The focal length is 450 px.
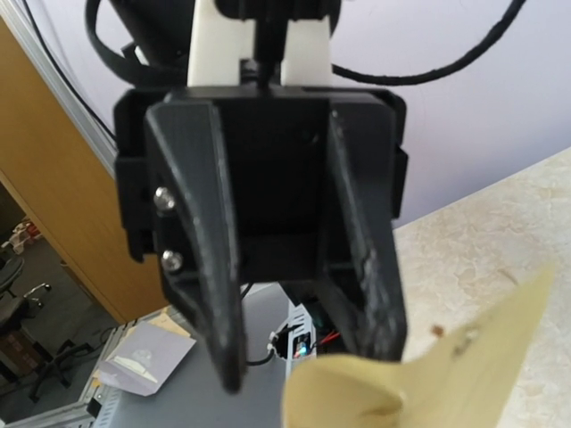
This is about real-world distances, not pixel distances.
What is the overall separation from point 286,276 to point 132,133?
0.234ft

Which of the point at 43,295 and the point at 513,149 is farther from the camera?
the point at 43,295

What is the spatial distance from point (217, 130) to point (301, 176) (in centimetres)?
3.6

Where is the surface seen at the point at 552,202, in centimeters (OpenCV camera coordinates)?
(38.3, -1.6, 58.4)

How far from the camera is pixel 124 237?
1.510 m

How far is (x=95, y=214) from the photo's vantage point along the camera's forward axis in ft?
4.839

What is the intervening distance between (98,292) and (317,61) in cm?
167.1

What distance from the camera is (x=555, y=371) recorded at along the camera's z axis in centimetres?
39.1

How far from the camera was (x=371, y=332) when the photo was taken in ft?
0.309

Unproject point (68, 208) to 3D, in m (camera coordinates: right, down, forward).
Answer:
(-0.724, -0.021, 1.465)

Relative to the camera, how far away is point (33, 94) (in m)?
1.289

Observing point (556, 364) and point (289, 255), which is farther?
point (556, 364)

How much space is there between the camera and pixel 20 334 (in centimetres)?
281.5

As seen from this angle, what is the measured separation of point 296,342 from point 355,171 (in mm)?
561

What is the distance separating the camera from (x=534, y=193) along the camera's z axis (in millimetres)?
625

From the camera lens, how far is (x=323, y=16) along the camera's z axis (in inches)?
4.78

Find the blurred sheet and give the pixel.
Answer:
[428, 375]
